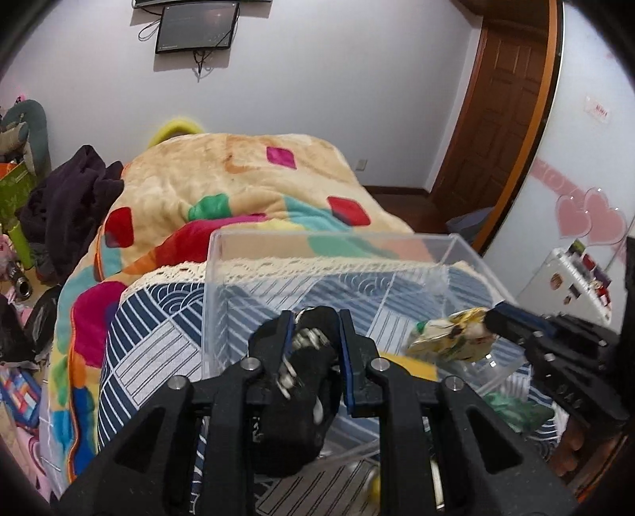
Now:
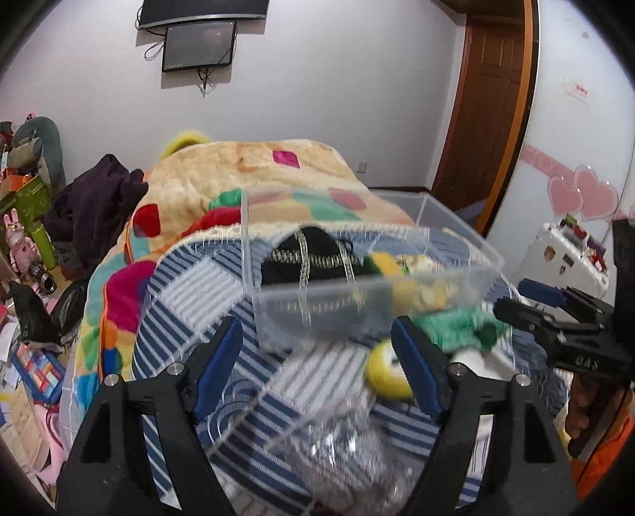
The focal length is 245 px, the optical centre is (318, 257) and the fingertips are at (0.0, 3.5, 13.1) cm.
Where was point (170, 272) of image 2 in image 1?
[126, 329]
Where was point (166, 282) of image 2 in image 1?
[123, 348]
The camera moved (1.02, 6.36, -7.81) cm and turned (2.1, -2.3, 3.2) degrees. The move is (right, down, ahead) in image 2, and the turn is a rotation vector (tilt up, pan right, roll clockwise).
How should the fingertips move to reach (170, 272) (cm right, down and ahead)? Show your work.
Match in image 1: (126, 329)
Lens distortion: too large to triangulate
Estimated depth ≈ 23.9 cm
Right of the camera ≈ -16.7 cm
Down from the camera ≈ 1.7 cm
Offset = (right, down, depth) - fingertips = (-16.7, 1.7, 23.9) - (0.0, 3.5, 13.1) = (-16.7, -1.8, 10.8) cm
Is that point where the fingertips would close? no
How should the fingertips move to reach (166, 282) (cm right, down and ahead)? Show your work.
Match in image 1: (123, 348)
Lens distortion: too large to triangulate
Estimated depth ≈ 22.6 cm
Right of the camera ≈ -16.4 cm
Down from the camera ≈ 2.7 cm
Offset = (right, down, depth) - fingertips = (-16.4, 2.7, 22.6) - (0.0, 3.5, 13.1) = (-16.4, -0.8, 9.5) cm
Is that point where the fingertips would close? no
